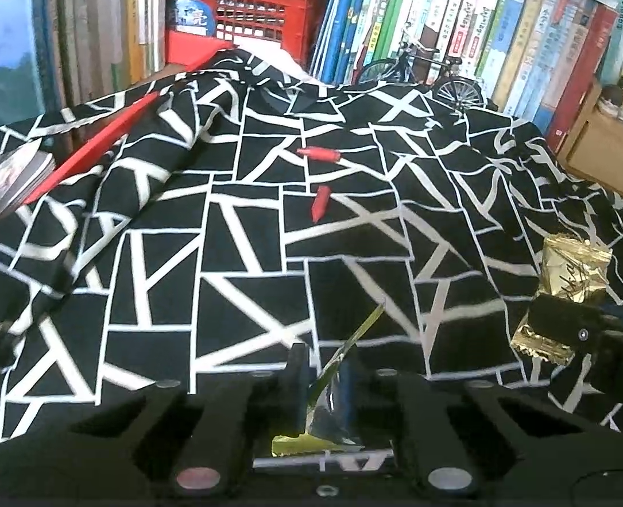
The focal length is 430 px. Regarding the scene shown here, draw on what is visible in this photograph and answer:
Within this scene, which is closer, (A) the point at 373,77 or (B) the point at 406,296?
(B) the point at 406,296

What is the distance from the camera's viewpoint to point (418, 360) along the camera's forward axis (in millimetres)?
303

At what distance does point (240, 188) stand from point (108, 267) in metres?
0.143

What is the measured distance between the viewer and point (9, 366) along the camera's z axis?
25.5 cm

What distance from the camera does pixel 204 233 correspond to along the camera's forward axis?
359mm

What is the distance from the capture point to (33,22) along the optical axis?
0.277m

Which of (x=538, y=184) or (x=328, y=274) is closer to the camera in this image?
(x=328, y=274)

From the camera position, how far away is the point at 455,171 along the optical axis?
457 millimetres

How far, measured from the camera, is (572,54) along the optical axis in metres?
0.433

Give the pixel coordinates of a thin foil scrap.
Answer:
(330, 400)

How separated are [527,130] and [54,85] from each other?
0.552m

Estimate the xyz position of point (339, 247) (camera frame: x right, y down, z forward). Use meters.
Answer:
(0.023, -0.005, 0.364)

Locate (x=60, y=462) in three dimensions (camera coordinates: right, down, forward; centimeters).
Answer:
(-4.2, 3.5, 5.7)

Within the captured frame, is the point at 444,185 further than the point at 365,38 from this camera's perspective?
No

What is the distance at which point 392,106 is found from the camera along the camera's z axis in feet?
1.627

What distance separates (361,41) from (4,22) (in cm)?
41.8

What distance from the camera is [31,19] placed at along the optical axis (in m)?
0.274

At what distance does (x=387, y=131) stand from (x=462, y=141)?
94 mm
